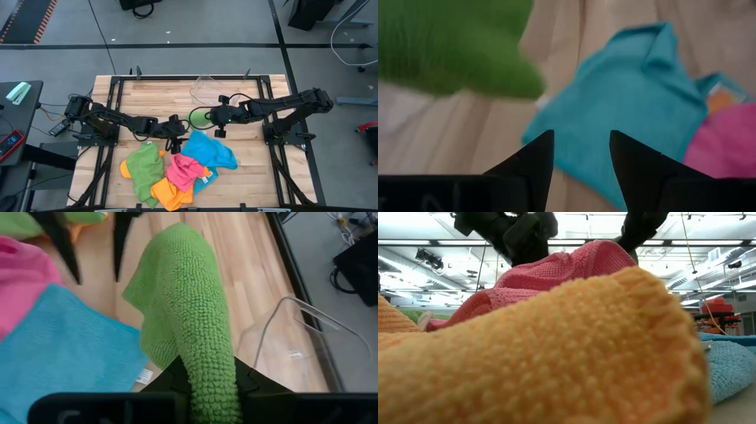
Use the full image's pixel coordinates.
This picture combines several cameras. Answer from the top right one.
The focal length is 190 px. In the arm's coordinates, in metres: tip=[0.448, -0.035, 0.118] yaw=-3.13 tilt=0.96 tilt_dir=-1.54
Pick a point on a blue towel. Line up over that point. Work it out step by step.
Blue towel: at (632, 112)
Where the gripper would land: (581, 187)
Error right in the image ≈ 0.063 m
Error up in the image ≈ 0.079 m
Image right, in the arm's axes = (cos(yaw), sin(yaw)) = (cos(-3.13), sin(-3.13)) = (-1.000, -0.012)
Image up, in the arm's axes = (-sin(yaw), cos(yaw)) = (0.012, -1.000)
Move = error right * image right + error up * image up = 0.063 * (-1.000, -0.012) + 0.079 * (0.012, -1.000) = (-0.062, -0.080) m
New position = tip + move = (0.448, -0.035) + (-0.062, -0.080) = (0.386, -0.115) m
Length of the move = sqrt((-0.062)^2 + (-0.080)^2) = 0.101 m
Lined up already (within 0.02 m)? 0.101 >= 0.02, so no
